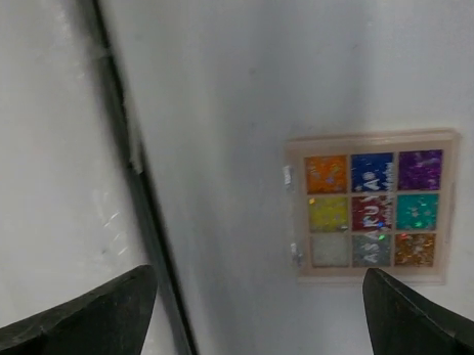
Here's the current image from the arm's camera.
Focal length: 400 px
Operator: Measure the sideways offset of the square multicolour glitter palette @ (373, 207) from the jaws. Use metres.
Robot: Just about 0.050 metres right.
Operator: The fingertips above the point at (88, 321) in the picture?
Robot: Yes.
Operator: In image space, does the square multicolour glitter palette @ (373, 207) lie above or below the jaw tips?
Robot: In the camera image, the square multicolour glitter palette @ (373, 207) is above the jaw tips.
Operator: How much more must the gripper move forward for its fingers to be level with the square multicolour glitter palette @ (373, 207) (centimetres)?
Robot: It's 4.1 centimetres.
